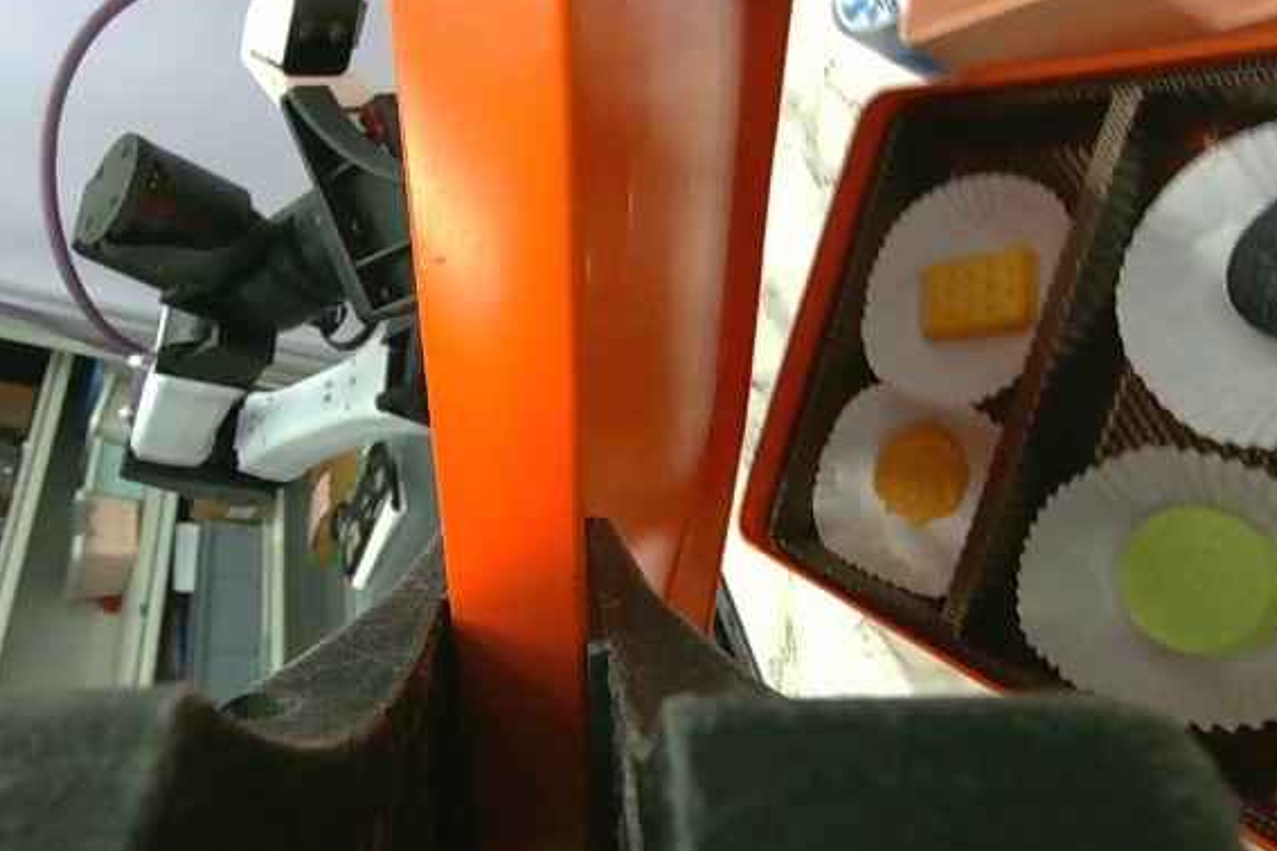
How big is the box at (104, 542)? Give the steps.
Physical size ≈ 30.7 cm
Edges: (98, 598), (110, 498)
Size in the image = √((110 - 98)² + (598 - 498)²) = 101 px
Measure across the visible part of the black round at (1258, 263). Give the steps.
Physical size ≈ 3.4 cm
Edges: (1258, 217), (1258, 329)
Size in the image = 329 - 217 = 112 px
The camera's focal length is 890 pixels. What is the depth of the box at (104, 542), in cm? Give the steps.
Depth = focal length · physical size / size in the image = 890 · 30.7 / 101 = 270.5 cm
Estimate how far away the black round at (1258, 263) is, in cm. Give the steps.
Depth = focal length · physical size / size in the image = 890 · 3.4 / 112 = 27.0 cm
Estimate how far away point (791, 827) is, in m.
0.030
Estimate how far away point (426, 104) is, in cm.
7.4
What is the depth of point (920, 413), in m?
0.368
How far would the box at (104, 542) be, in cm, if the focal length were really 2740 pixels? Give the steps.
Depth = focal length · physical size / size in the image = 2740 · 30.7 / 101 = 832.9 cm
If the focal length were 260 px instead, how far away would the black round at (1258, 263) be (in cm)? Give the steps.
Depth = focal length · physical size / size in the image = 260 · 3.4 / 112 = 7.9 cm
